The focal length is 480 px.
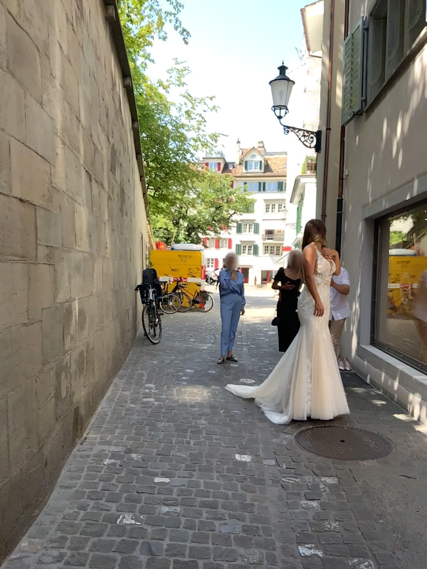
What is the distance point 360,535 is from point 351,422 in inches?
71.1

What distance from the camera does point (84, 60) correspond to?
3.94 m

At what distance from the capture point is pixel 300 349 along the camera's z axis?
4.40m

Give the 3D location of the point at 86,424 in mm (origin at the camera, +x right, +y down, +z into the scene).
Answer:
(-980, 1088, 3666)

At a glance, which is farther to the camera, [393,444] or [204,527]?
[393,444]

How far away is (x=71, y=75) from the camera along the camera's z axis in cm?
337

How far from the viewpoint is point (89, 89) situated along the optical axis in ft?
13.4

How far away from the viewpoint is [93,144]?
427cm

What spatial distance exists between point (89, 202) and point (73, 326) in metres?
1.16

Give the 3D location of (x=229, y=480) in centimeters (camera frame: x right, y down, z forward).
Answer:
(9, 121, 294)

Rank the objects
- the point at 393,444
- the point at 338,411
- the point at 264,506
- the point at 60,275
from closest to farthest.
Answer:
the point at 264,506 → the point at 60,275 → the point at 393,444 → the point at 338,411

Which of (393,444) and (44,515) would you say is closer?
(44,515)

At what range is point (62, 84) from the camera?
10.2 feet

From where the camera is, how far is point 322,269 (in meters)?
4.18

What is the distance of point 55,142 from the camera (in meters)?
2.87

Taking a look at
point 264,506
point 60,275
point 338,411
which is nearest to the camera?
point 264,506

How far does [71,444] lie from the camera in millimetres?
3221

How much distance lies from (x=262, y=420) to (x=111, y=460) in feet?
5.03

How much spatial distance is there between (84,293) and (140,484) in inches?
61.6

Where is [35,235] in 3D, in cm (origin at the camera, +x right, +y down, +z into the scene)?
(-93, -25, 249)

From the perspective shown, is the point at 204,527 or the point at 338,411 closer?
the point at 204,527

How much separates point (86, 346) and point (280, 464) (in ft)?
5.68

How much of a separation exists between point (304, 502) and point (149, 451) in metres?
1.13
